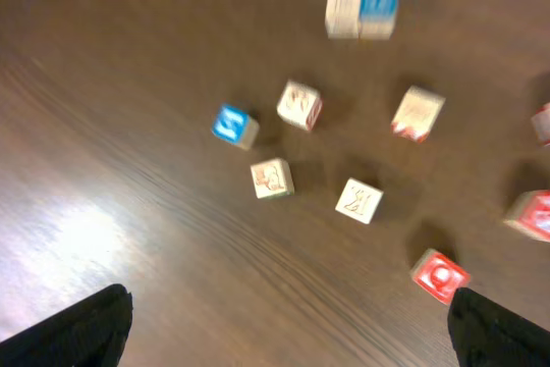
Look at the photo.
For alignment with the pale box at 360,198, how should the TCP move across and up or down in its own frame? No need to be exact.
right: 62 millimetres, down: 64 millimetres
